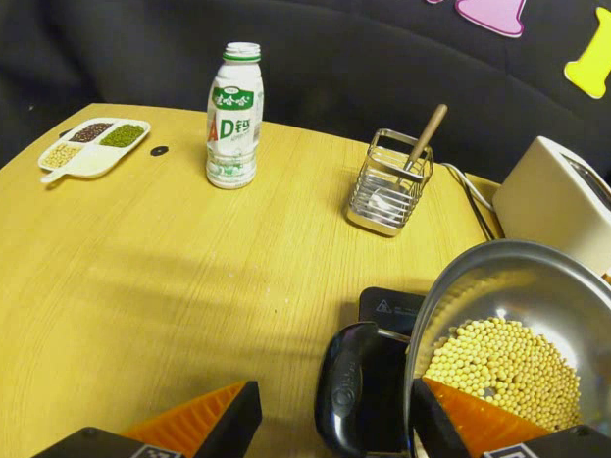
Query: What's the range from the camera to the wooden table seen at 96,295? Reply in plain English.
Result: Approximately 24.9 centimetres.
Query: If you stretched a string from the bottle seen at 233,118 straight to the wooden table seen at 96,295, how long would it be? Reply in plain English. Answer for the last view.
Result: 24.9 centimetres or so.
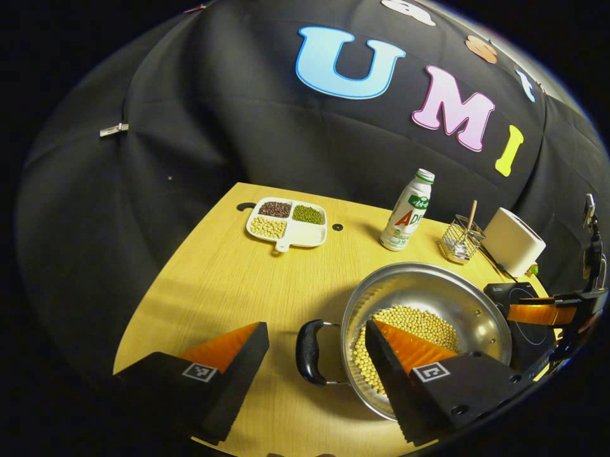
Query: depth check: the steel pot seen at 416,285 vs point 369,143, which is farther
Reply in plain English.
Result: Point 369,143, by depth.
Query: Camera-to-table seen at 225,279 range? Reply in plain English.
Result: Depth: 27.8 centimetres.
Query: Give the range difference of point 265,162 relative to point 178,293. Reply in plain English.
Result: Around 31.4 centimetres deeper.
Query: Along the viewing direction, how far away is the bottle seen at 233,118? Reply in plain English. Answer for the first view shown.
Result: It's about 31.5 centimetres away.
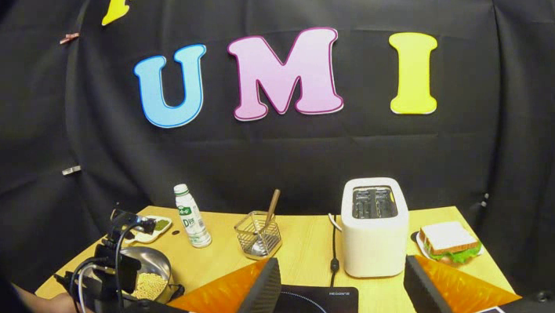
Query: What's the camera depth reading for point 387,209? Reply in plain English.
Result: It's roughly 43.9 centimetres from the lens.
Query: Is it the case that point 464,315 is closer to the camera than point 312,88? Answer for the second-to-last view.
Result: yep
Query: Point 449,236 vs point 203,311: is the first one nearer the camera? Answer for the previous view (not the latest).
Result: nope
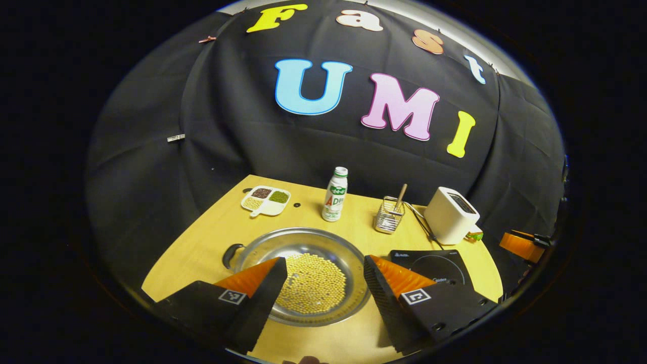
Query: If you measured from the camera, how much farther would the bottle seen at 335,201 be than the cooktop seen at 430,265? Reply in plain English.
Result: Looks like 18.3 centimetres.
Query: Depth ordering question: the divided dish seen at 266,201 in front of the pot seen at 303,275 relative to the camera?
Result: nope
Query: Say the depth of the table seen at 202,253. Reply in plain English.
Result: About 30.5 centimetres from the camera.
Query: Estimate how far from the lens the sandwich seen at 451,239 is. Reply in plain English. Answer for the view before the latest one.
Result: Approximately 40.8 centimetres.
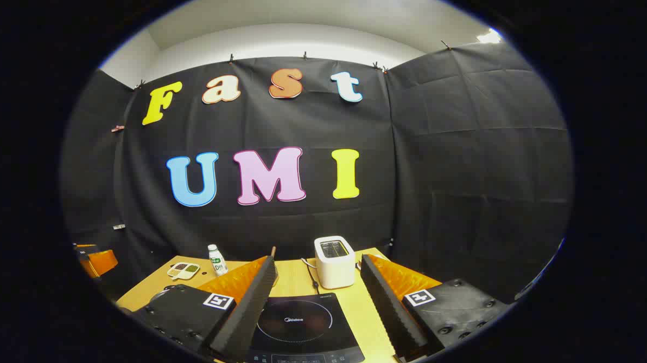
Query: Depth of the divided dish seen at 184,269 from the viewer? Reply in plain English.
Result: Its depth is about 52.3 centimetres.
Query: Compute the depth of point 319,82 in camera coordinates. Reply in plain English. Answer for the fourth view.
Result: Close to 51.0 centimetres.
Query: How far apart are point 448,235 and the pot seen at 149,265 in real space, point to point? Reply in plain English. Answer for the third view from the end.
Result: I'd say 72.1 centimetres.
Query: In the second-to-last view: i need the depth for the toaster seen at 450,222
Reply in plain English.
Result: It's 41.3 centimetres away.
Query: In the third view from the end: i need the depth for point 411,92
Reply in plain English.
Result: It's roughly 72.7 centimetres from the lens.
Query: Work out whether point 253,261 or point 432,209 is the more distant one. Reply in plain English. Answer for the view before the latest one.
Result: Point 432,209, it's more distant.
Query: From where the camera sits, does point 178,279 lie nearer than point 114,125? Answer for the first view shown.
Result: yep
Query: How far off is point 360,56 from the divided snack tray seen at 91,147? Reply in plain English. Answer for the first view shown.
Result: Just about 48.8 centimetres.
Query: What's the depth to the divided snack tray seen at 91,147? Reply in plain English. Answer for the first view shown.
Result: The divided snack tray seen at 91,147 sits about 38.6 centimetres away.
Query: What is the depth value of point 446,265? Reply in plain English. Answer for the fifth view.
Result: Its depth is about 71.9 centimetres.
